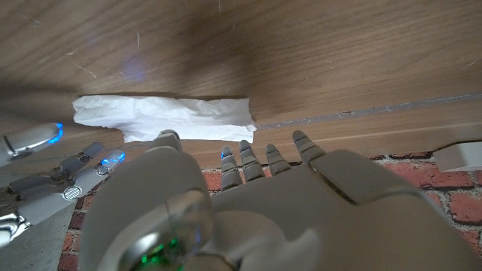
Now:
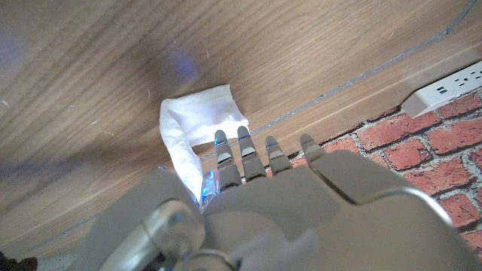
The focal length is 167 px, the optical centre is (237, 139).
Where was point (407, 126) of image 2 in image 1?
[432, 177]
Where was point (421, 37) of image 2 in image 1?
out of view
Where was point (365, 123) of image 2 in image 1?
[386, 157]
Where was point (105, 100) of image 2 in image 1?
[81, 28]
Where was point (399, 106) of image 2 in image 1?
[431, 153]
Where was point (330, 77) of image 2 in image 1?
[367, 94]
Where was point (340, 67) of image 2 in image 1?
[385, 85]
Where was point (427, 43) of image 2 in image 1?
out of view
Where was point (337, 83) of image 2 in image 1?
[372, 103]
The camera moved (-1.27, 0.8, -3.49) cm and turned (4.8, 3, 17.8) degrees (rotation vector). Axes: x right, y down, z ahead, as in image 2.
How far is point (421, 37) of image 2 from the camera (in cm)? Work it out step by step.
Match in image 1: out of view, so can't triangulate
Estimated depth ≈ 22.8 cm
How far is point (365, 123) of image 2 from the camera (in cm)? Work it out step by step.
Match in image 1: (386, 157)
Lens distortion: small
Corrected for the turn = (386, 157) rotated by (-4.8, -3, -17.8) degrees = (372, 127)
Parallax in x = 372 - 365 = 7 px, too small to triangulate
Estimated depth ≈ 49.0 cm
